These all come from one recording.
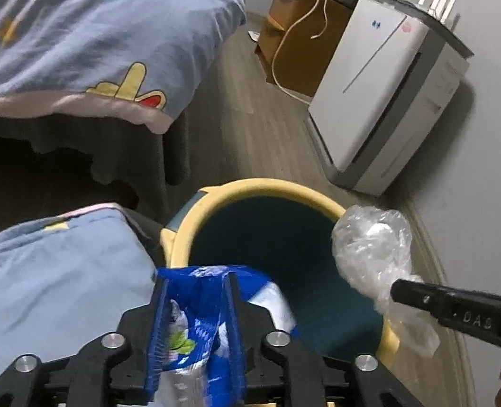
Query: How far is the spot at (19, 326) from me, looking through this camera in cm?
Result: approx. 16 centimeters
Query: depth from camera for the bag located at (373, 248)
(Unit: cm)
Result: approx. 22 centimeters
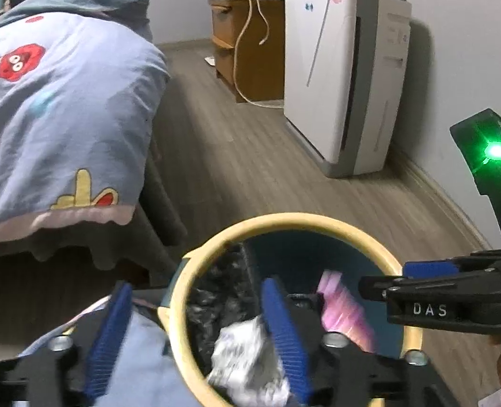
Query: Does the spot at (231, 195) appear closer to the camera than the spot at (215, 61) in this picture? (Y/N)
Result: Y
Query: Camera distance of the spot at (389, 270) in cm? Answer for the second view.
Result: approx. 30 centimeters
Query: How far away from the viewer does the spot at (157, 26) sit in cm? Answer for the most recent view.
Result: approx. 233 centimeters
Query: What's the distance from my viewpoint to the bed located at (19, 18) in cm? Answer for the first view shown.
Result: approx. 23 centimeters
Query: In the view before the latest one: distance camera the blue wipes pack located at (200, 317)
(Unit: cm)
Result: approx. 11 centimeters
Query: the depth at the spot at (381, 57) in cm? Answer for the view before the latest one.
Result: approx. 69 centimeters
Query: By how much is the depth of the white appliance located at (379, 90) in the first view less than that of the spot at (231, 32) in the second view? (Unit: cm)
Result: 45 centimeters
